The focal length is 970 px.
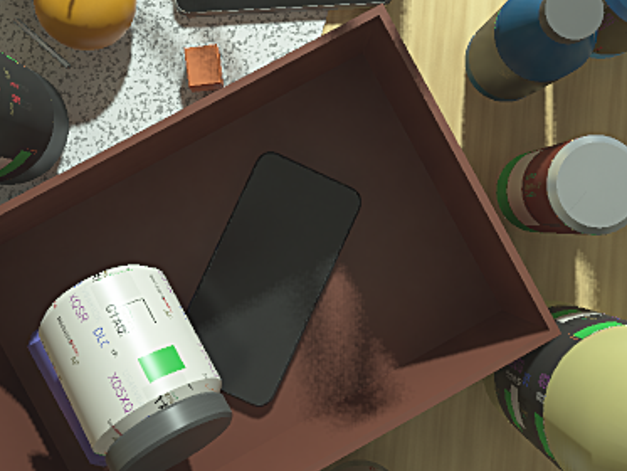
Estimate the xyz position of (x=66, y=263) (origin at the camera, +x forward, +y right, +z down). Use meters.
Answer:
(0.623, -0.157, 0.017)

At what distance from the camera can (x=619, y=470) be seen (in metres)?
0.390

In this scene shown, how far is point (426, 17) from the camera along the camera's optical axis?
63.1 centimetres

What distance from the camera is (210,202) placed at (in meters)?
0.624

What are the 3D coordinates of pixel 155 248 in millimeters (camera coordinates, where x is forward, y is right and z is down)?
(624, -101, 8)

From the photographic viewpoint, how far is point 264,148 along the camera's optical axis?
62.4 cm

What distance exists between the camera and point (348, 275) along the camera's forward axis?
2.057ft

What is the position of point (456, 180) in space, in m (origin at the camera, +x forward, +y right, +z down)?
(0.546, 0.081, -0.031)

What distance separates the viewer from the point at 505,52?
20.73 inches

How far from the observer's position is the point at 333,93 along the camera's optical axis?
2.050 ft

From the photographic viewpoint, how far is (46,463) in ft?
1.948

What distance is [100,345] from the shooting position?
0.487 metres
